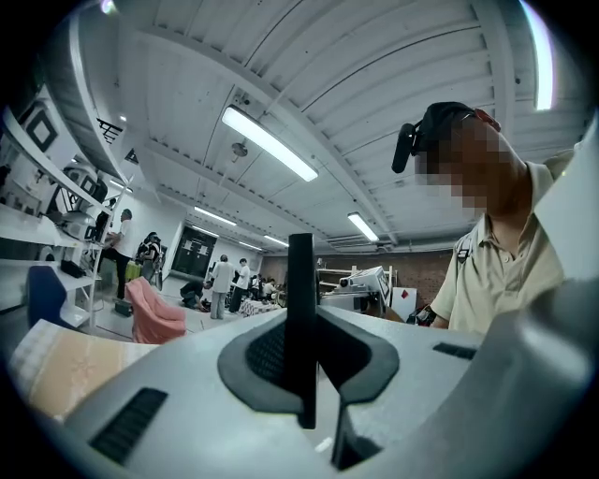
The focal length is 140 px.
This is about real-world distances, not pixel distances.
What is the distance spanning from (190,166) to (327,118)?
2481 millimetres

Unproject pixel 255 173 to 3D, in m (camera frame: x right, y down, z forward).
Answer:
(-0.825, -1.177, 2.267)

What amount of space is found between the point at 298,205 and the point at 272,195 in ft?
1.916

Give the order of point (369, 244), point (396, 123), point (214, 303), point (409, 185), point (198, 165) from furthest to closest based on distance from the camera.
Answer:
point (369, 244) > point (214, 303) > point (198, 165) > point (409, 185) > point (396, 123)

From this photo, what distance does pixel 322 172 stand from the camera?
6.434ft

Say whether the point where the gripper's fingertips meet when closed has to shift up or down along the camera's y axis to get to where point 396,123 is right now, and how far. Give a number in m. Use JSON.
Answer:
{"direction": "up", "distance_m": 1.231}

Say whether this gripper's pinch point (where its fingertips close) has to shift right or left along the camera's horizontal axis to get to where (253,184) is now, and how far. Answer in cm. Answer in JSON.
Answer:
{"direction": "left", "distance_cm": 97.0}

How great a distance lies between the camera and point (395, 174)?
162.1 cm

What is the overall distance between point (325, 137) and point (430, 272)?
378.6 cm

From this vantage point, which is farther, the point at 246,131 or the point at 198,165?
the point at 198,165

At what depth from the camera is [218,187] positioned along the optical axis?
108.93 inches

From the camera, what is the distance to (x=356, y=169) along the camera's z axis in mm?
1762

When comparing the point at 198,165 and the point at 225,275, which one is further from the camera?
the point at 225,275

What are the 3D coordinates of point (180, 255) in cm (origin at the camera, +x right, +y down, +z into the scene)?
(-455.2, 57.4, 429.1)

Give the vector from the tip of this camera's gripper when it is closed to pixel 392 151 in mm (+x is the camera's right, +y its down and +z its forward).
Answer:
(1051, -1105, 1214)

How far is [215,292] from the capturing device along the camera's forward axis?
2.887m

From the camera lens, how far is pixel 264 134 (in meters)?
1.167

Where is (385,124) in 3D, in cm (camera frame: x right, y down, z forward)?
(84.4, -118.1, 107.2)

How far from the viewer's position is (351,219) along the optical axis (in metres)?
2.321

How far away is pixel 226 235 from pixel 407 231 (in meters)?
5.722

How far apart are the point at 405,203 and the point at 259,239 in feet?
14.663

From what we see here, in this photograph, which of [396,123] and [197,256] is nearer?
[396,123]

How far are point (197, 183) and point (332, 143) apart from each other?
10.244 feet

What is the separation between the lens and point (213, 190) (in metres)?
2.910

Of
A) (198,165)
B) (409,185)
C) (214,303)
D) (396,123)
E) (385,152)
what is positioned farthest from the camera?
(214,303)

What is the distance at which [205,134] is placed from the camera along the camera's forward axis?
1.516 meters

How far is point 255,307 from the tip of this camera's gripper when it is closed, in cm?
277.0
